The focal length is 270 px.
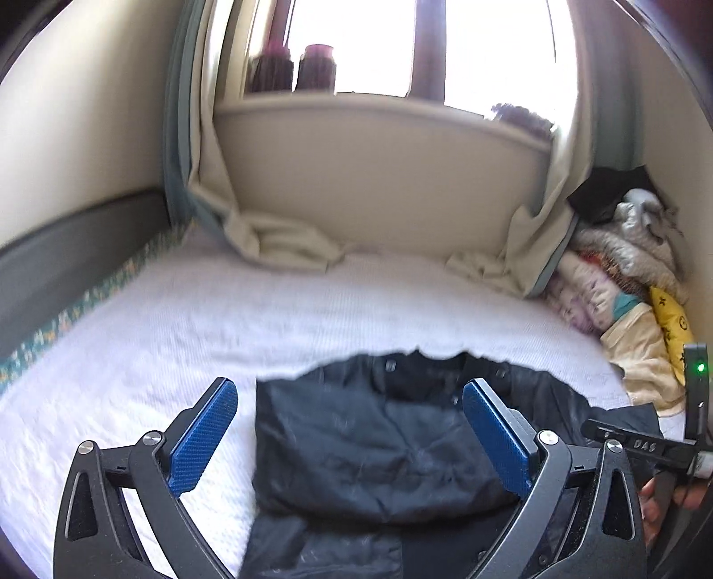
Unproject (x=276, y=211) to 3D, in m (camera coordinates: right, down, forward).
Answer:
(-0.247, -0.314, 0.882)

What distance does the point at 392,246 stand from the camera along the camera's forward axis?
92.5cm

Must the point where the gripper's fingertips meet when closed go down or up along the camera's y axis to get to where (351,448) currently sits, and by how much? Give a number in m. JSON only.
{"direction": "down", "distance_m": 0.117}

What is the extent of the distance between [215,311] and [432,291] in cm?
54.8

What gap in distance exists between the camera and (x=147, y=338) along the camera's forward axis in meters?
0.434

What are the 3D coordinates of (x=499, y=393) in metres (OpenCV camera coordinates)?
(0.237, 0.141, 0.367)

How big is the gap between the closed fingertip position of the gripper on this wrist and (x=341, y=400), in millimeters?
198

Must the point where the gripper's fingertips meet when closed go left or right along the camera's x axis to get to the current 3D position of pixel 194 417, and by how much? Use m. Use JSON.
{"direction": "left", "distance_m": 0.054}

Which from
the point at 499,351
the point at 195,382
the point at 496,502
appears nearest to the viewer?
the point at 496,502

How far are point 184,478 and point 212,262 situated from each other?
783 millimetres

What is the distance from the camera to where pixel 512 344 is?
0.521 metres

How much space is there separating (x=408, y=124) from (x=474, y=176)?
0.911ft

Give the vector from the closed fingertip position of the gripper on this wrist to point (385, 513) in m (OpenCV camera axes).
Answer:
(0.035, 0.165, 0.073)

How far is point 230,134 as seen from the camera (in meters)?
0.758

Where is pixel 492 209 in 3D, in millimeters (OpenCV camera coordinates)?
(502, -327, 821)

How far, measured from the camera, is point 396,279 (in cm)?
76.5

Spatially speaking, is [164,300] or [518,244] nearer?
[164,300]

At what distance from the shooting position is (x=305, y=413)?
0.930 ft

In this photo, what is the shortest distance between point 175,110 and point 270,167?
17.22 inches

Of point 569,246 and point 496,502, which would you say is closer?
point 496,502

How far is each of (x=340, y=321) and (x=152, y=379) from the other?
1.234ft

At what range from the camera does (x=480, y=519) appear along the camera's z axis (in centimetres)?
20.0

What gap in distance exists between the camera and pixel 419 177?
0.806 meters

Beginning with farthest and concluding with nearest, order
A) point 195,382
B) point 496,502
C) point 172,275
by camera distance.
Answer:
point 172,275 > point 195,382 > point 496,502

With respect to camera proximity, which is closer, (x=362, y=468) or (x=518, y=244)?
(x=362, y=468)

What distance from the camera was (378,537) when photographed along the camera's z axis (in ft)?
0.618

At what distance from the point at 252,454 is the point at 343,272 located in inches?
22.21
